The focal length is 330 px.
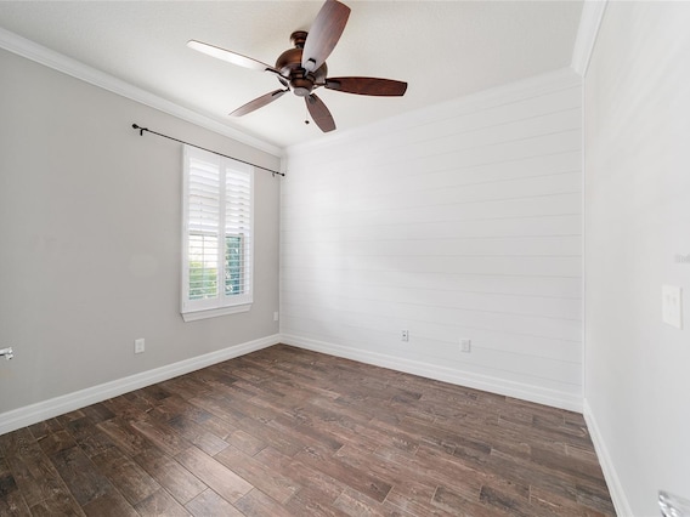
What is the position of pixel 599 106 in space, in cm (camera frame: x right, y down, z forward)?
(157, -94, 212)

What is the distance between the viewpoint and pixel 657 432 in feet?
4.18

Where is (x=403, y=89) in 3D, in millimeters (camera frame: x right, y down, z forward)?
(387, -1134, 2229)

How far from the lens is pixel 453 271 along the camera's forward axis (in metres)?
3.20

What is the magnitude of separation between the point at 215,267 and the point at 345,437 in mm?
2235

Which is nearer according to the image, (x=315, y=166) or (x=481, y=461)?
(x=481, y=461)

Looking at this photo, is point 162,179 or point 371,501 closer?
point 371,501

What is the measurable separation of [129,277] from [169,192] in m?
0.88

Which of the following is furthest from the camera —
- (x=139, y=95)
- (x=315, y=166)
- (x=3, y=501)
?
(x=315, y=166)

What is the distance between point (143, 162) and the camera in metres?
2.92

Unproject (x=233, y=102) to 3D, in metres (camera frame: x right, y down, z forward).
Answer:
(-1.08, -1.51, 3.13)

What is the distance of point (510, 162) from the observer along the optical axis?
116 inches

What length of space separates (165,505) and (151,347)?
1699 millimetres

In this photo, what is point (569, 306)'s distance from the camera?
8.94 ft

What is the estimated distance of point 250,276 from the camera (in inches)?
157

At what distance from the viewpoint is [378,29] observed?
2.21m

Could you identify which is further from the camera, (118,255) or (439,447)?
(118,255)

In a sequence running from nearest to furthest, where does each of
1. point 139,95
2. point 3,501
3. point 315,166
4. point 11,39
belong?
point 3,501, point 11,39, point 139,95, point 315,166

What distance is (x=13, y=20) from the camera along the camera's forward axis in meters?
2.02

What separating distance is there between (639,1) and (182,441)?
331 cm

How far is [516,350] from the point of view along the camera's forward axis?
2916 millimetres

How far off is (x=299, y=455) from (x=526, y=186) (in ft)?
8.89

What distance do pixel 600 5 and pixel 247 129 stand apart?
3.16 metres
